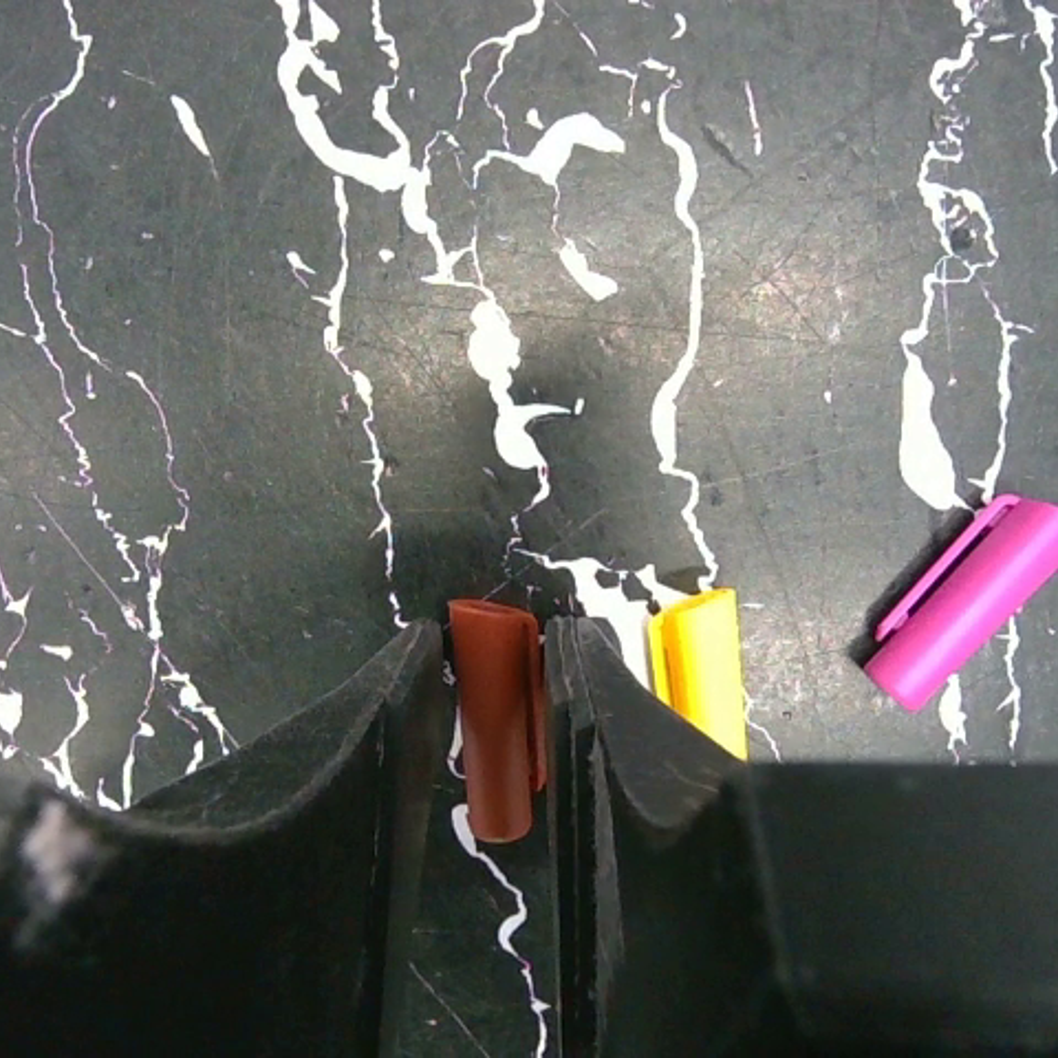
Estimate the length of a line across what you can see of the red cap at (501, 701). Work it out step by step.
Physical size ≈ 4.2 cm
Endpoints: (491, 603), (517, 839)
Size in the image = √((517 - 491)² + (839 - 603)²) = 237 px
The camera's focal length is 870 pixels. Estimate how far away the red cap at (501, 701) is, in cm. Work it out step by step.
Depth = focal length · physical size / size in the image = 870 · 4.2 / 237 = 15.4 cm
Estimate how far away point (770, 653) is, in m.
0.152
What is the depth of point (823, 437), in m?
0.147
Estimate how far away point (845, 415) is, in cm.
14.6
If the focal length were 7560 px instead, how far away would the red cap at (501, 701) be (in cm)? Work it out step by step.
Depth = focal length · physical size / size in the image = 7560 · 4.2 / 237 = 134.0 cm
